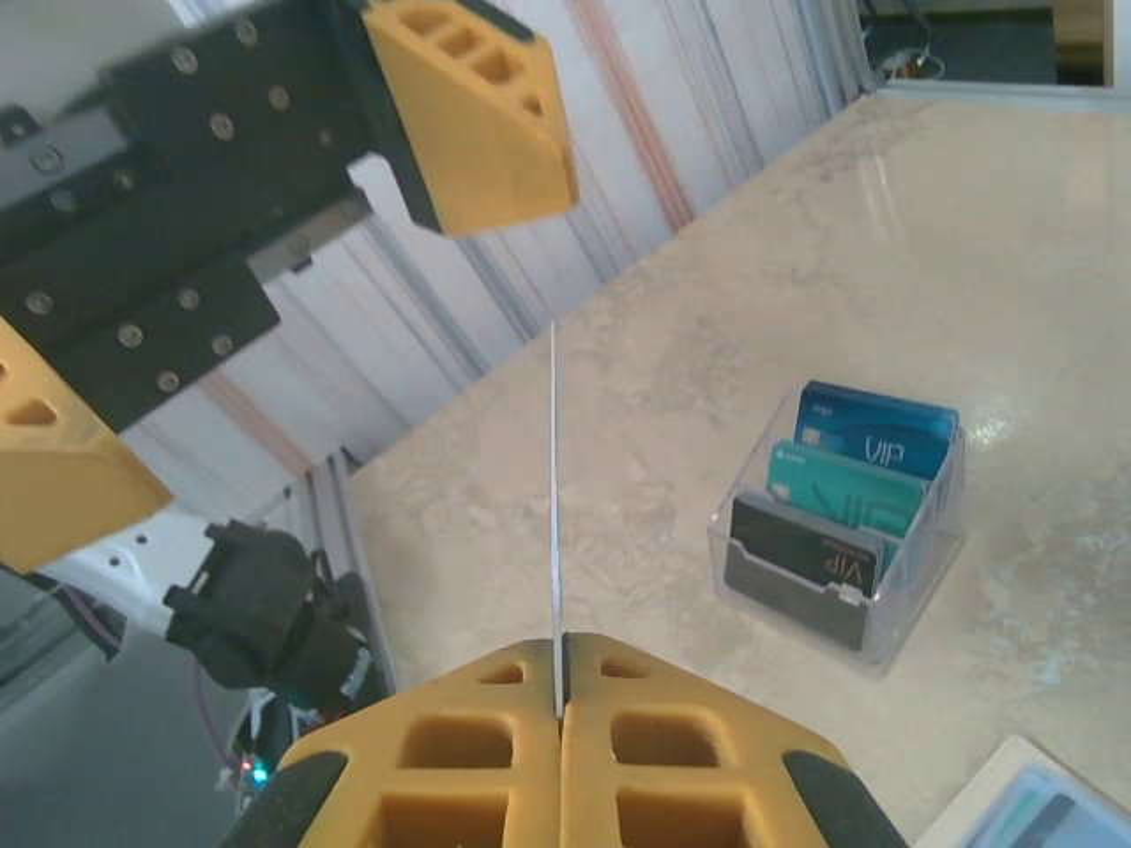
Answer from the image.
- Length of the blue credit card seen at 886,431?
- It's about 8 cm long.
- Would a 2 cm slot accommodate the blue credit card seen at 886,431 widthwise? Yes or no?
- No.
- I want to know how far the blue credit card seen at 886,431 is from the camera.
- It's roughly 36 cm from the lens.
